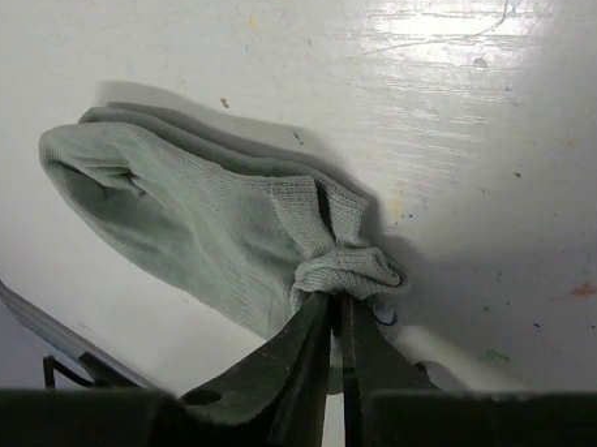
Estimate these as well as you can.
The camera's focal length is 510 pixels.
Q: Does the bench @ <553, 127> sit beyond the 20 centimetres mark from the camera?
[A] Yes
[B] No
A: B
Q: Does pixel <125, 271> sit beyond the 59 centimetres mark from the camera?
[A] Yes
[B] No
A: B
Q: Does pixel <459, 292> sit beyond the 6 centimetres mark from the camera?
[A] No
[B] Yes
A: B
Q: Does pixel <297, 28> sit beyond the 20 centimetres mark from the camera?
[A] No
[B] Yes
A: A
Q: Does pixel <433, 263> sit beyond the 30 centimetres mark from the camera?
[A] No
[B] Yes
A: A
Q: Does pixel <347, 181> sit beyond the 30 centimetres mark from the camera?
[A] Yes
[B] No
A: B
